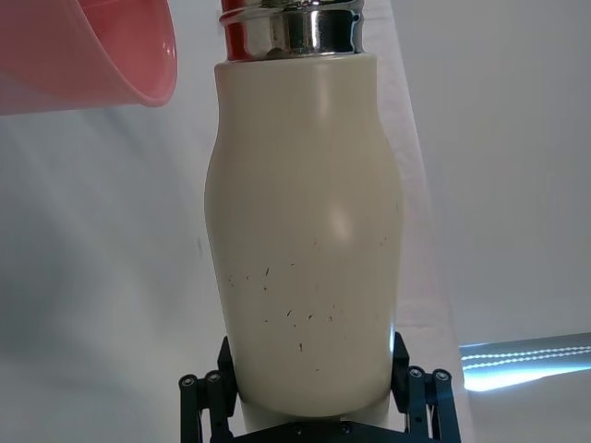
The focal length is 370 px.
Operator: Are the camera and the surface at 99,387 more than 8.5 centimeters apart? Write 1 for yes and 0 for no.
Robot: 1
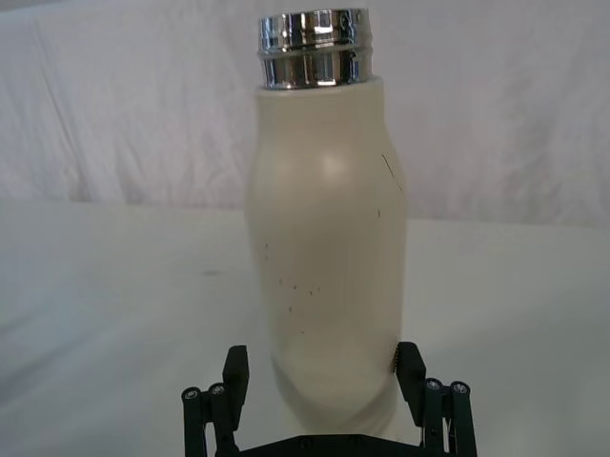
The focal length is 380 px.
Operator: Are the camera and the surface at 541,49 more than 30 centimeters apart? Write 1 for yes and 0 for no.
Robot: 1
